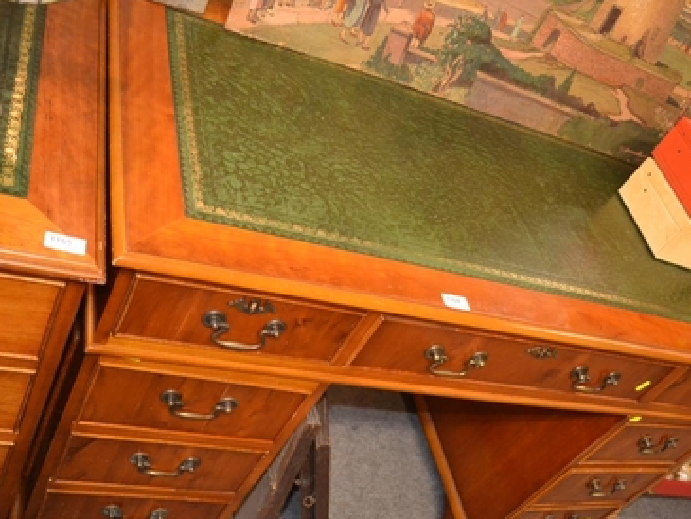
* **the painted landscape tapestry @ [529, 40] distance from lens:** 199.6 centimetres
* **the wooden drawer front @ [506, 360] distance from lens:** 173.3 centimetres
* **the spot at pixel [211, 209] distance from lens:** 151.0 centimetres
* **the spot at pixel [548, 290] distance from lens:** 173.4 centimetres
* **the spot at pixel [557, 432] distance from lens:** 207.3 centimetres
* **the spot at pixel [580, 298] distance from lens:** 176.1 centimetres
